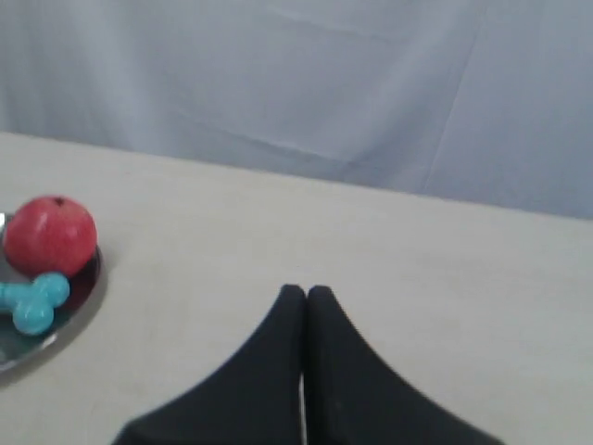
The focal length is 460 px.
(1) Not the pixel distance, the real one: how far is the bone located at (31,300) from the spot at (89,337)? A rough figure will do.
Solution: 58 mm
(2) Can you tell how far the bone located at (31,300) is from the camera? A rough figure will do.
Solution: 396 mm
(3) What's the camera's distance to the plate located at (88,283)? A rough figure will do.
Solution: 454 mm
(4) Please determine whether the spot at (89,337) is closer to the camera than the spot at (491,31). True or false?
Solution: true
(5) Say the depth of the spot at (39,399). A rough figure will do.
Solution: 358 mm
(6) What's the depth to the spot at (268,100)? A rough figure will do.
Solution: 936 mm
(7) how far between the spot at (371,325) and the plate located at (88,283)
A rough figure will do.
Solution: 281 mm
(8) Estimate the distance between the camera and the spot at (546,117). A rough figure will do.
Solution: 875 mm
